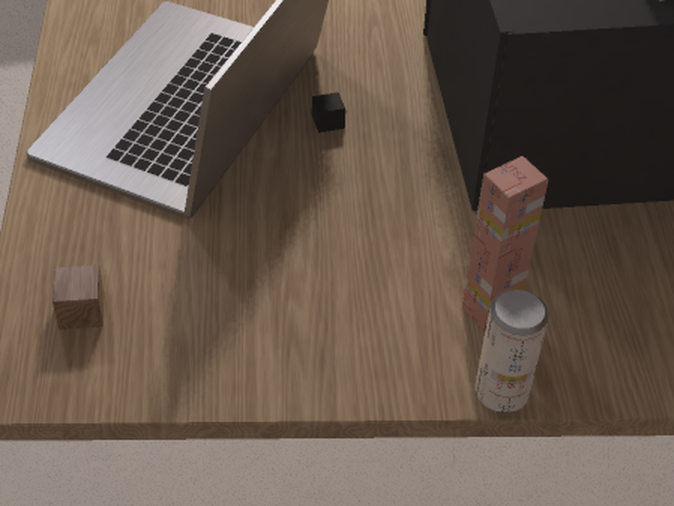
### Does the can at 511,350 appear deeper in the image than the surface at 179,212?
no

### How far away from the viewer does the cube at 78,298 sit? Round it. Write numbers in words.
one hundred twenty-two centimetres

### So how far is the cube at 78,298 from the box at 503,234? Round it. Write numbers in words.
forty-three centimetres

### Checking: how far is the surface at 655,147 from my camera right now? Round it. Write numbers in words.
one hundred thirty-three centimetres

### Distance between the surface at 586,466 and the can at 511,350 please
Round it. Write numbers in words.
one hundred ten centimetres

